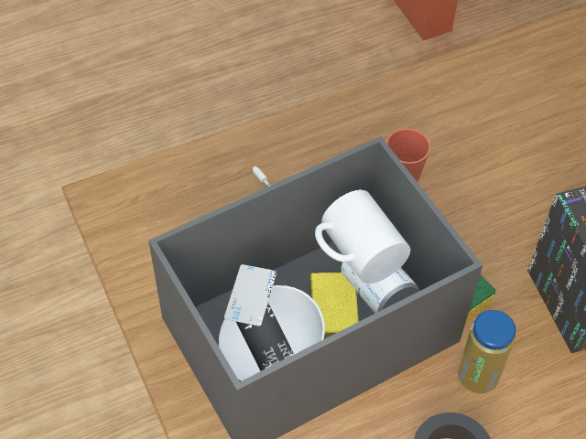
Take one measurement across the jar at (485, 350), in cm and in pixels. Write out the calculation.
True span ≈ 6.1 cm
Edges: (466, 344), (508, 358)
Apparent span = √((508 − 466)² + (358 − 344)²) = 44 px
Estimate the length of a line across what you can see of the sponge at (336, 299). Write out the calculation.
True span ≈ 6.1 cm
Edges: (318, 305), (356, 294)
Apparent span = √((356 − 318)² + (305 − 294)²) = 40 px
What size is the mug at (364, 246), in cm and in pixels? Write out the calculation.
True span ≈ 13.3 cm
Edges: (332, 204), (388, 277)
Apparent span = √((388 − 332)² + (277 − 204)²) = 92 px
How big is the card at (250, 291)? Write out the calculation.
True span ≈ 8.2 cm
Edges: (242, 322), (258, 268)
Apparent span = √((258 − 242)² + (322 − 268)²) = 56 px
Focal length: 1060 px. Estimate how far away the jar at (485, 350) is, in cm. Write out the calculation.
Depth = focal length × true span ÷ apparent span = 1060 × 6.1 ÷ 44 = 147.0 cm
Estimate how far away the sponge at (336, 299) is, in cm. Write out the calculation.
Depth = focal length × true span ÷ apparent span = 1060 × 6.1 ÷ 40 = 161.7 cm
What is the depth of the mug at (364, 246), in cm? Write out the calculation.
Depth = focal length × true span ÷ apparent span = 1060 × 13.3 ÷ 92 = 153.2 cm
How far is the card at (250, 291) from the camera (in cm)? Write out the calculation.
Depth = focal length × true span ÷ apparent span = 1060 × 8.2 ÷ 56 = 155.2 cm
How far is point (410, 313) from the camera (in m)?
1.443
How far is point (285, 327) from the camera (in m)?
1.615
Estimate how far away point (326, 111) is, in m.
1.889
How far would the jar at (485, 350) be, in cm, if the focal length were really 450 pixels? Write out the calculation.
Depth = focal length × true span ÷ apparent span = 450 × 6.1 ÷ 44 = 62.4 cm
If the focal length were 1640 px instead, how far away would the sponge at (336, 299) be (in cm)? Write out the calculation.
Depth = focal length × true span ÷ apparent span = 1640 × 6.1 ÷ 40 = 250.1 cm
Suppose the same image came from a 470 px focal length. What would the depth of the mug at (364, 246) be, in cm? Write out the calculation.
Depth = focal length × true span ÷ apparent span = 470 × 13.3 ÷ 92 = 67.9 cm
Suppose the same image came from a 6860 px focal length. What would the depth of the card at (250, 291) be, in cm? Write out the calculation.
Depth = focal length × true span ÷ apparent span = 6860 × 8.2 ÷ 56 = 1004.5 cm
